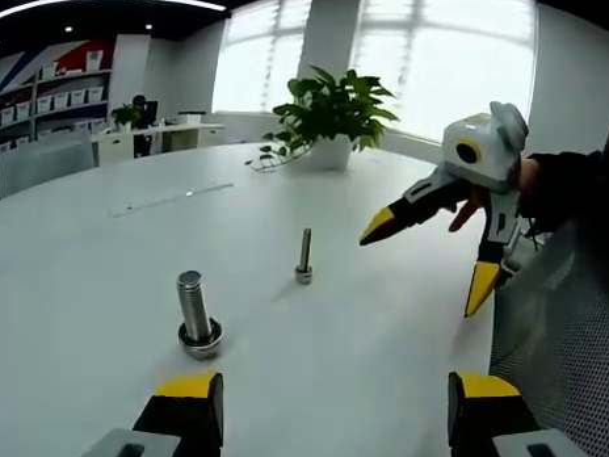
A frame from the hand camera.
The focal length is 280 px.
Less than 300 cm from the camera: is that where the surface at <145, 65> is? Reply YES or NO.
NO

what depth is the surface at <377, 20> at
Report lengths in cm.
229.9 cm

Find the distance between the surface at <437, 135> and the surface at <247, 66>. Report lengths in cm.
294.9 cm

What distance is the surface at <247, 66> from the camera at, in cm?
361.1 cm

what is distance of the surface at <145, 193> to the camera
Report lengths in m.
0.544 m

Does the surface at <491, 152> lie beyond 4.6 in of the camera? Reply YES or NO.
YES

